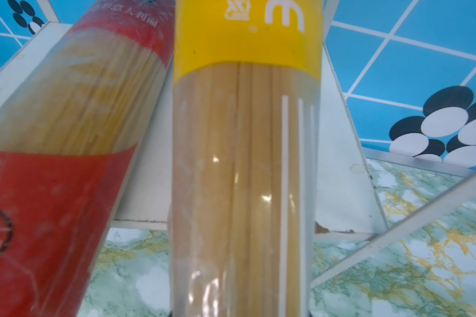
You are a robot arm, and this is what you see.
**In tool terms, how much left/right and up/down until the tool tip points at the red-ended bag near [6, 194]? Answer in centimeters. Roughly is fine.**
Pointing the fingers straight at the red-ended bag near [6, 194] calls for a shift of 8 centimeters to the left and 4 centimeters up.

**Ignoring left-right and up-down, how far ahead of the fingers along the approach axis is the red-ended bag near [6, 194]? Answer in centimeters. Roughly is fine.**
Projected onto the approach axis, the distance from the fingertips to the red-ended bag near [6, 194] comes to 1 centimeter.

